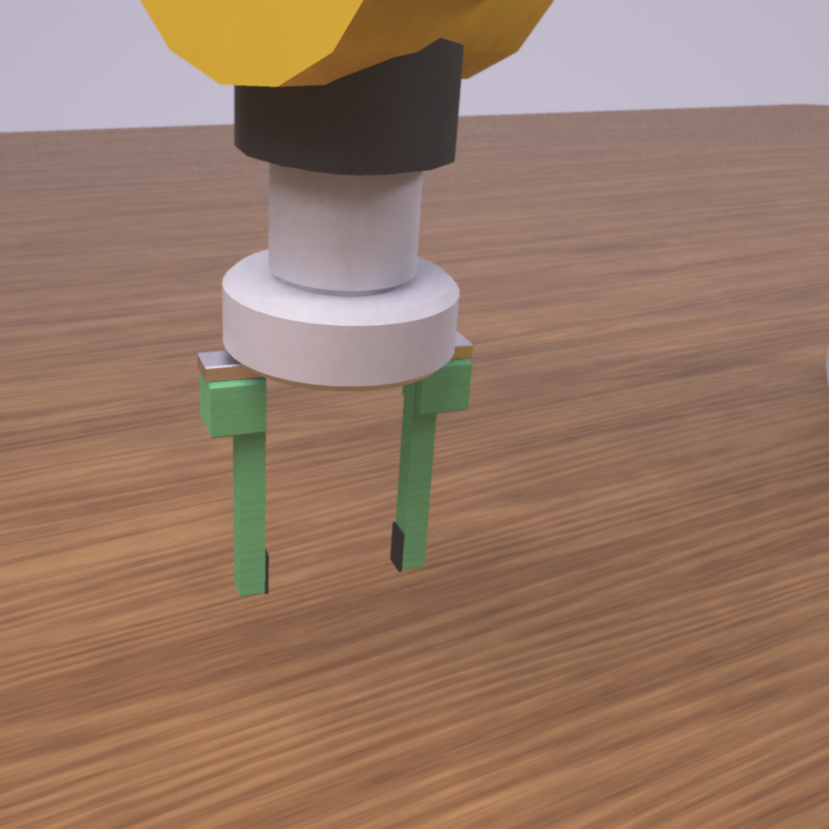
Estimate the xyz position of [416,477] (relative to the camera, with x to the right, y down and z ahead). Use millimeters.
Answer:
(1, 25, 427)

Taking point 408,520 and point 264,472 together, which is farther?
point 408,520

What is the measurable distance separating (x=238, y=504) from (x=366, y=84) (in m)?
0.164

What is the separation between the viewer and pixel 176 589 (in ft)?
1.993

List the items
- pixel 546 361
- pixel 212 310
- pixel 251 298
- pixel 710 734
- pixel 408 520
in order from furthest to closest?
pixel 212 310 → pixel 546 361 → pixel 710 734 → pixel 408 520 → pixel 251 298

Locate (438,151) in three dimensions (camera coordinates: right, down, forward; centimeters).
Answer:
(0.8, -8.4, 34.5)

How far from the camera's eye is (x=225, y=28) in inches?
12.13

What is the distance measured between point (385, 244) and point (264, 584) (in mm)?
146

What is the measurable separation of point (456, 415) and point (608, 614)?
340 millimetres

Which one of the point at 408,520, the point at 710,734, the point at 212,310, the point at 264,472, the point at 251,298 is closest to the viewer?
the point at 251,298

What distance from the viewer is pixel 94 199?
2198mm

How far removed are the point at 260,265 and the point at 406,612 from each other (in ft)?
0.843

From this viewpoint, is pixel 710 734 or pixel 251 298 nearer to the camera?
pixel 251 298

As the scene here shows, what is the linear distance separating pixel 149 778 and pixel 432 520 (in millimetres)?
287

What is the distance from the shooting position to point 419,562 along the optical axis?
445mm

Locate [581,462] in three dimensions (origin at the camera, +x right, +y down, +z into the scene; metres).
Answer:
(0.122, 0.036, 0.793)

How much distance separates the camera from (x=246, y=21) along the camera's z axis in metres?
0.303

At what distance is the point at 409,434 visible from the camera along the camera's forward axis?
0.420m

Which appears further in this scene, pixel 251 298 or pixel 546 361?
pixel 546 361

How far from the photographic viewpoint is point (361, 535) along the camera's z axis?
2.215 feet

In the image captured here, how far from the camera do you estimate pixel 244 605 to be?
23.21 inches

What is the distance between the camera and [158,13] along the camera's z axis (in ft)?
1.051

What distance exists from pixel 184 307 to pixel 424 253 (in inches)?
18.04
